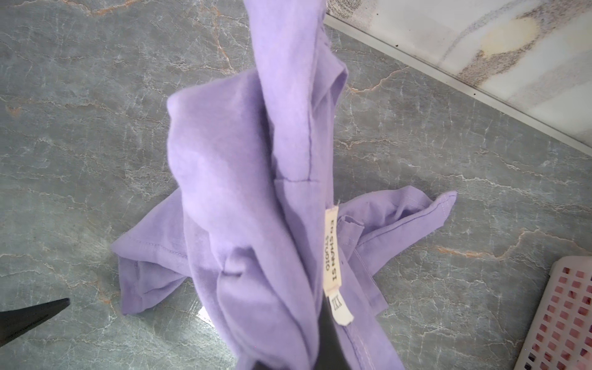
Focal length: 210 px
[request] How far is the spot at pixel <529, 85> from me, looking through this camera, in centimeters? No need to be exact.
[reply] The depth is 24 cm.
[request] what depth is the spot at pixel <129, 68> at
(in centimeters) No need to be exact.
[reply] 27 cm or so.
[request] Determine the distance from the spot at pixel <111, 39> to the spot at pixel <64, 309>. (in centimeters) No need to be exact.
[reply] About 33 cm.
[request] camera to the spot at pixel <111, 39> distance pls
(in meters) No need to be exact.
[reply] 0.28 m from the camera.
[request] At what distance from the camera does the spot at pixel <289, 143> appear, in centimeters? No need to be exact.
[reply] Roughly 7 cm from the viewpoint.
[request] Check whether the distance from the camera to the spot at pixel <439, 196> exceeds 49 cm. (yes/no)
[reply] No.
